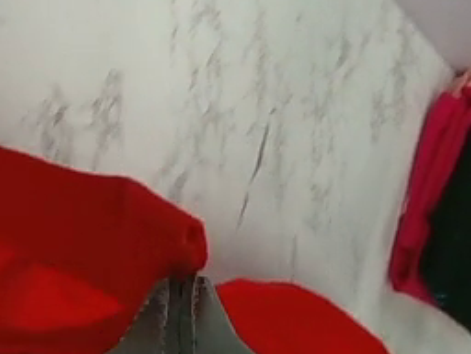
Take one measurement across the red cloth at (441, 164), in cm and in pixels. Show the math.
Real size: about 23.2 cm
Edges: (406, 293), (464, 81)
Size in the image = sqrt((464 - 406)^2 + (293 - 81)^2) = 220 px
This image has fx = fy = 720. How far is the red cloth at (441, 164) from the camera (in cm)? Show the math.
Depth = focal length * real size / size in the image = 720 * 23.2 / 220 = 75.9 cm
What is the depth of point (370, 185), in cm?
68.6
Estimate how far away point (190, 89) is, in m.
0.51
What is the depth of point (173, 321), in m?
0.12
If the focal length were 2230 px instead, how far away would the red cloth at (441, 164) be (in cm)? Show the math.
Depth = focal length * real size / size in the image = 2230 * 23.2 / 220 = 235.2 cm
